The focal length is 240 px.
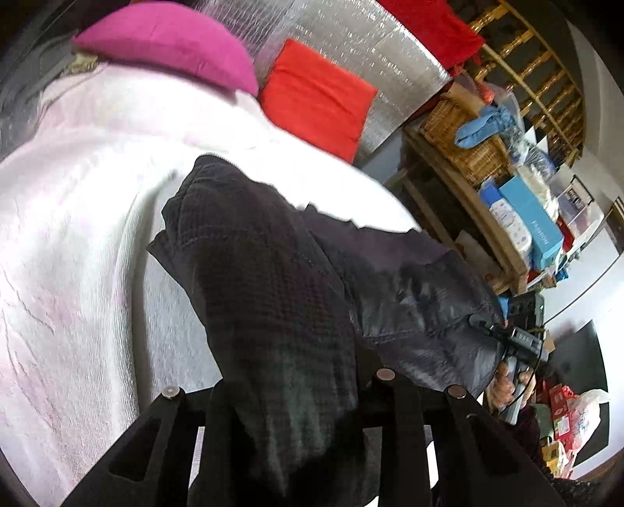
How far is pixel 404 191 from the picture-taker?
1175 mm

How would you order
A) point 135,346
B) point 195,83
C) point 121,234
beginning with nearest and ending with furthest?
point 135,346 → point 121,234 → point 195,83

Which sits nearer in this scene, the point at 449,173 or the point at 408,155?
the point at 449,173

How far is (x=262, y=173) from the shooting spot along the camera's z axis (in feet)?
1.309

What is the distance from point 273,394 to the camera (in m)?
0.070

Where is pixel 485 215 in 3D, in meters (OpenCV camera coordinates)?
(0.567, -0.169, 0.613)

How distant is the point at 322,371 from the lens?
0.081m

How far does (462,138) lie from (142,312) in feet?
2.905

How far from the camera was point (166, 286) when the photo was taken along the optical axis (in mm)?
189

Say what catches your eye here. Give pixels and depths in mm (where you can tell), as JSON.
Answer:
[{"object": "red cushion", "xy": [315, 97], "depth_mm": 642}, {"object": "pink cushion", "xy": [171, 43]}, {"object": "large dark garment", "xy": [280, 273]}, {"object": "white bedspread", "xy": [78, 218]}, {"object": "silver panel", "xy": [350, 50]}, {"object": "wooden shelf", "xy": [473, 206], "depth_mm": 655}]

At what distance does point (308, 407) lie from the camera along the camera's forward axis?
71 mm

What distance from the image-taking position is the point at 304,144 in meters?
0.593

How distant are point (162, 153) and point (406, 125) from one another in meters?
1.038

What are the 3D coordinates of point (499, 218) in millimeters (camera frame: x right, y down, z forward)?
(624, -160, 599)

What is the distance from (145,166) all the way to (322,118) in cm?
60.6

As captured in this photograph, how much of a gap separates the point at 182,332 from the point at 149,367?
0.044 m

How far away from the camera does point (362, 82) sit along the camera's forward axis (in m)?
0.708
